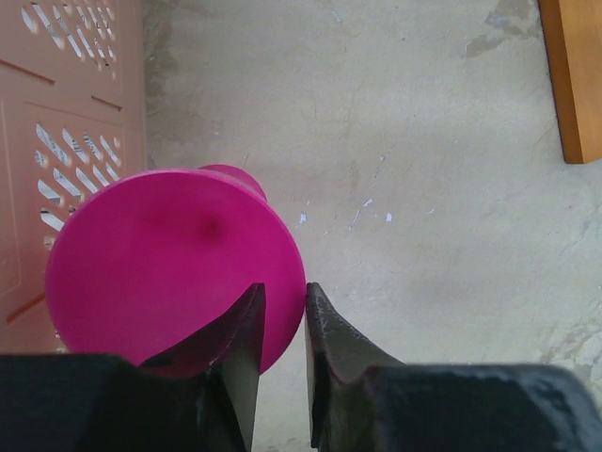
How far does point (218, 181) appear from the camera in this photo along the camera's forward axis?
0.119 m

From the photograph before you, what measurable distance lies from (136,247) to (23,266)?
0.035 metres

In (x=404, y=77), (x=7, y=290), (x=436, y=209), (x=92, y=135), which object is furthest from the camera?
(x=436, y=209)

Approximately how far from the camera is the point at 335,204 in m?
0.294

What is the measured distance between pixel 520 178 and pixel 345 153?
0.513 ft

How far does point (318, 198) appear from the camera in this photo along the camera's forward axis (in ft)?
0.955

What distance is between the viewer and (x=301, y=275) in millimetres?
127

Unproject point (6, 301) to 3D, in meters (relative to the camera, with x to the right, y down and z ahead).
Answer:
(-0.094, 0.023, 0.113)

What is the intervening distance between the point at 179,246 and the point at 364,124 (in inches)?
7.55

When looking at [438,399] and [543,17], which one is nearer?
[438,399]

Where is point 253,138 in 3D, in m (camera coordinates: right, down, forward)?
(-0.039, -0.068, 0.276)

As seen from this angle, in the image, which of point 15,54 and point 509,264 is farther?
point 509,264

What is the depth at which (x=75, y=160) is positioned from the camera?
0.160 meters

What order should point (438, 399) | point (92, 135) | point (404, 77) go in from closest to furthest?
1. point (438, 399)
2. point (92, 135)
3. point (404, 77)

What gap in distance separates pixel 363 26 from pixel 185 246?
0.222m

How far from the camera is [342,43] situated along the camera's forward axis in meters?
0.272

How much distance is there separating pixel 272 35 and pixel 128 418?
0.279 meters

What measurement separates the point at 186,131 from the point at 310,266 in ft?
0.464

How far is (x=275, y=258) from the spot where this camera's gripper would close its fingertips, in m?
0.019

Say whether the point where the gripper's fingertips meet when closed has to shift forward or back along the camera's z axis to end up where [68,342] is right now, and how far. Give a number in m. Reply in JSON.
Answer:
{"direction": "back", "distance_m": 0.028}

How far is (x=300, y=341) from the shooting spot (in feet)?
1.020

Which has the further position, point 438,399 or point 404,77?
point 404,77

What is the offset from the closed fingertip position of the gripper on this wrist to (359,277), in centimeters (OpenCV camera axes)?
(5.4, 1.5, 16.0)

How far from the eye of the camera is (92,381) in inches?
1.23

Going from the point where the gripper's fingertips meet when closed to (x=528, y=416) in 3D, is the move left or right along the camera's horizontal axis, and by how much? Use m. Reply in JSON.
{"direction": "right", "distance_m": 0.026}

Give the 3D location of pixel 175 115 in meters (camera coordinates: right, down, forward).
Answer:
(-0.095, -0.083, 0.265)

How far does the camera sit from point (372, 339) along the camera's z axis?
31.9cm
